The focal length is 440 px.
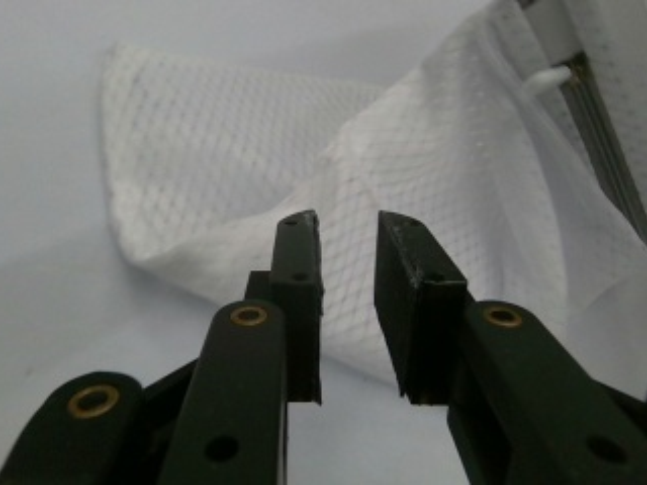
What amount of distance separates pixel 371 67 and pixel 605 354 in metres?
0.22

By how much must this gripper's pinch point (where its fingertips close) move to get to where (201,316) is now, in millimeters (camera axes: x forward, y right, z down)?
(53, -51, 26)

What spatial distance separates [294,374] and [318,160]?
151mm

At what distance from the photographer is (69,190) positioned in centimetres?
16.4

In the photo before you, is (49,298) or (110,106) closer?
(49,298)

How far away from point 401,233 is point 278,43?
0.649 ft

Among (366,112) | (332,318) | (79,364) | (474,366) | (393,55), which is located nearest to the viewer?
(474,366)

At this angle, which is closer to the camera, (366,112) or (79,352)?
(79,352)

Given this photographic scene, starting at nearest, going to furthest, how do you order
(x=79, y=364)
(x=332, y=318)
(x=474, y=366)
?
1. (x=474, y=366)
2. (x=79, y=364)
3. (x=332, y=318)

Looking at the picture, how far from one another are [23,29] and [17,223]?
0.10 metres

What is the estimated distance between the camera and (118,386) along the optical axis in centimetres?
6.1

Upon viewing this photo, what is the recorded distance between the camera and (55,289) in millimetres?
147

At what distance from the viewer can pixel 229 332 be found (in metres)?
0.07

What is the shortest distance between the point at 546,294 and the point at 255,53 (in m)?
0.21

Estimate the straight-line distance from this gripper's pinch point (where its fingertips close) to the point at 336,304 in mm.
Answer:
77

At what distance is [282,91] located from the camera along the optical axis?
23.4cm

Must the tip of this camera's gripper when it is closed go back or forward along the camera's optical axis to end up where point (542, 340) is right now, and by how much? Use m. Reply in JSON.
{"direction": "back", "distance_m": 0.040}

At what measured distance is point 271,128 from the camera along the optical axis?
8.65 inches

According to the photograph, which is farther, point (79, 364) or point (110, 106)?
point (110, 106)

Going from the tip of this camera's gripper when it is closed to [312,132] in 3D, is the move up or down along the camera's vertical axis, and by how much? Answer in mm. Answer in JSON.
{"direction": "up", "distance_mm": 60}

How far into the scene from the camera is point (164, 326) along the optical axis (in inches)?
6.20

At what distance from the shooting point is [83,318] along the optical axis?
0.483ft

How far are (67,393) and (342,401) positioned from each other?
0.13 m

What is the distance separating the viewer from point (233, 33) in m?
0.24

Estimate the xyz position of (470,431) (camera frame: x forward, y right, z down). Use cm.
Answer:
(7.6, 2.5, 3.3)

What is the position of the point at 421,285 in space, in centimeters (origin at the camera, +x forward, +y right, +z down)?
(8.0, 1.8, 0.8)

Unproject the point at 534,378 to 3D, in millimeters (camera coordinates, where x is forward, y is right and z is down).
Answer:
(63, 30, 19)
